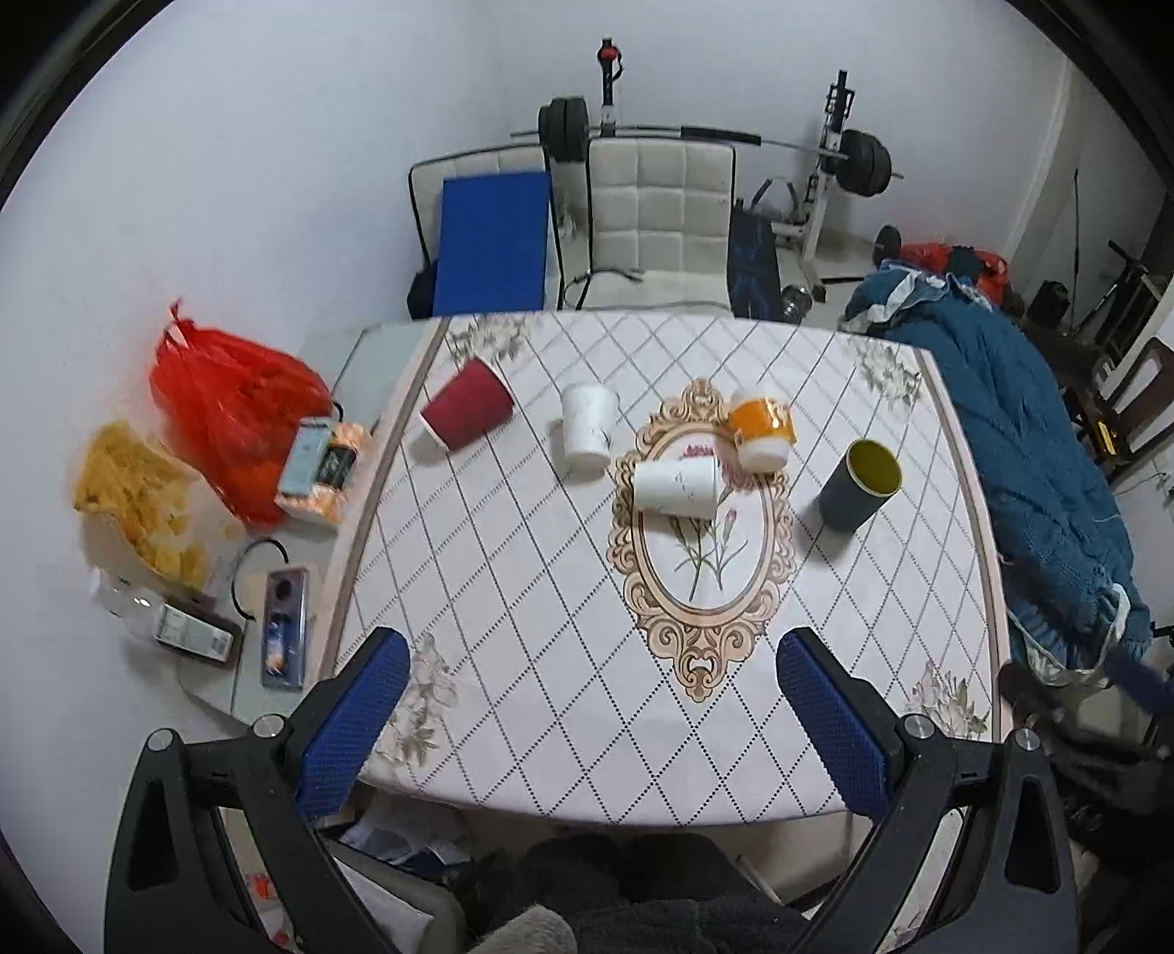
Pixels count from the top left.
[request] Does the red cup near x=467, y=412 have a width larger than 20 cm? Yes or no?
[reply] No
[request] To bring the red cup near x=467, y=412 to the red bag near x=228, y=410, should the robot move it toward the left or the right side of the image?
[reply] Left
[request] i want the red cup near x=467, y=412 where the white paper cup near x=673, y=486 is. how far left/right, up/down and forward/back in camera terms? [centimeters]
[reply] 24.1 cm right, 9.4 cm down, 7.5 cm back
